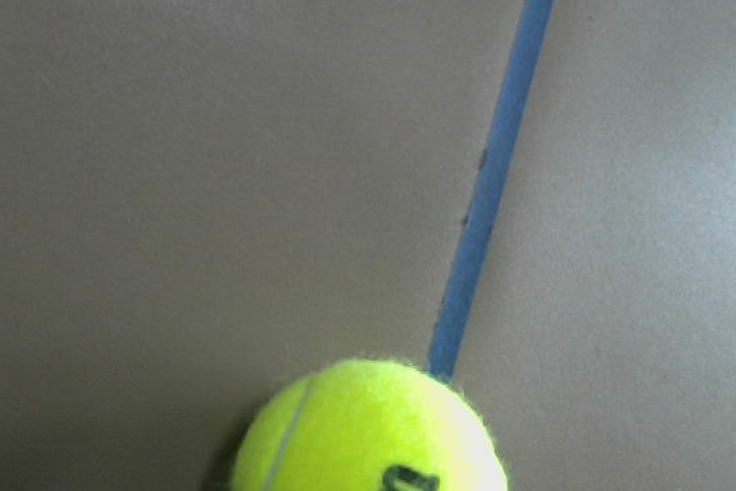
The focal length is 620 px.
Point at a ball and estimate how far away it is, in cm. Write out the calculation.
Pixel: (366, 436)
Endpoints: (246, 435), (489, 435)
Size in pixels = 489 - 246 = 243 px
Physical size: about 5.7 cm
Depth = focal length * physical size / size in pixels = 620 * 5.7 / 243 = 14.5 cm
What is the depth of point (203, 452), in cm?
17.1
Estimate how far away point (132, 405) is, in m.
0.165
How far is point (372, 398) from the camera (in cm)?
14.1
